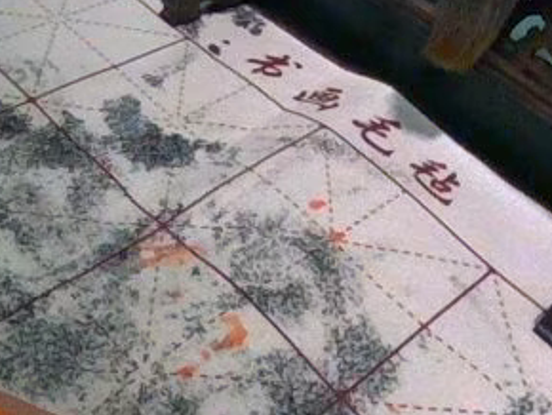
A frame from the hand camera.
Operator: What is the depth value of pixel (136, 280)? Answer in a sentence.
Robot: The camera sees pixel (136, 280) at a depth of 28.7 centimetres.
Operator: What's the straight distance from pixel (153, 208) over to pixel (250, 185)? Answer in a sentence.
Robot: distance from pixel (153, 208) to pixel (250, 185) is roughly 4.5 centimetres
Operator: distance camera pixel (244, 179)
Answer in a sentence.
Robot: Along the camera's viewing axis, pixel (244, 179) is 33.3 centimetres out.
Operator: Camera distance of pixel (250, 185)? Answer in a sentence.
Robot: The camera depth at pixel (250, 185) is 33.1 centimetres.
Operator: Give the depth of pixel (417, 134) relative to the camera. Answer in a sentence.
Robot: From where the picture was taken, pixel (417, 134) is about 37.3 centimetres away.
Operator: Depth of pixel (153, 208) from the viewer? Answer in a sentence.
Robot: Pixel (153, 208) is at a depth of 31.5 centimetres.
